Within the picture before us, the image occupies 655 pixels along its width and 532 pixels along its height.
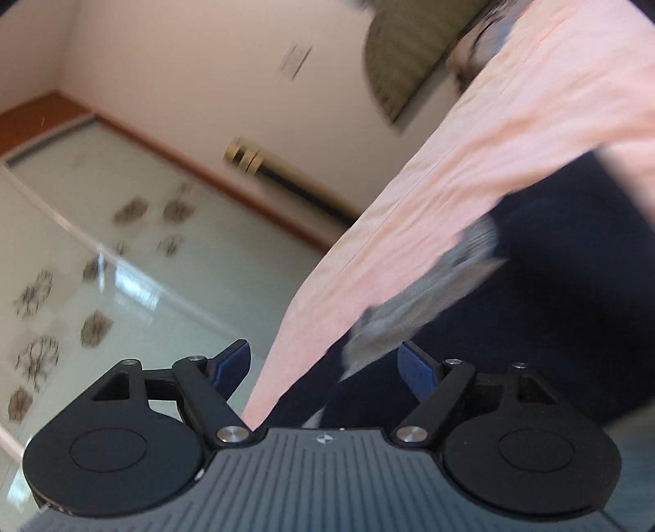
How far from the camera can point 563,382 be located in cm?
10.2

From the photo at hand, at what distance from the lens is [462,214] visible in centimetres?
28.4

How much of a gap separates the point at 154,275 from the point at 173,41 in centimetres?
122.6

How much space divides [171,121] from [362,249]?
1470 millimetres

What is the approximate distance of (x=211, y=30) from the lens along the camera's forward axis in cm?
105.1

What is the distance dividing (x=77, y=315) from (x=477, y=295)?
1.091 meters

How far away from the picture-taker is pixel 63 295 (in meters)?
0.764

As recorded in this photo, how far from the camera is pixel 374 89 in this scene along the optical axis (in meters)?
1.117

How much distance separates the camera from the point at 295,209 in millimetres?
1533

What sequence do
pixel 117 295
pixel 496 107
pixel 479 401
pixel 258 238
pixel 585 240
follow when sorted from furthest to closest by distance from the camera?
1. pixel 258 238
2. pixel 117 295
3. pixel 496 107
4. pixel 585 240
5. pixel 479 401

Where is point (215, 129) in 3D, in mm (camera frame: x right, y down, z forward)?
(-560, -757, 1376)

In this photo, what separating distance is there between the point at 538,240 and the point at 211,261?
4.126ft

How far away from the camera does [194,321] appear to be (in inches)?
39.64

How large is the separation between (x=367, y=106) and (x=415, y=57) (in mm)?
320

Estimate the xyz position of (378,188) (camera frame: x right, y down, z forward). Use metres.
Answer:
(0.256, -0.422, 1.411)

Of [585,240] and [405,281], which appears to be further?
[405,281]

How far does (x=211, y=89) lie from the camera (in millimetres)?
1248

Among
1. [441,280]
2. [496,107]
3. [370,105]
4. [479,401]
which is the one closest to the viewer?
[479,401]

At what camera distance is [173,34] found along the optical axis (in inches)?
41.96

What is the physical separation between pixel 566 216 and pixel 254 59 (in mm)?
1467

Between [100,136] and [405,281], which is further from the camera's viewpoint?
[100,136]

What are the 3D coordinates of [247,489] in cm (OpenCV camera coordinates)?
(-1.3, 3.6, 4.1)

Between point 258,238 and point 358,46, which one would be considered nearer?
point 358,46
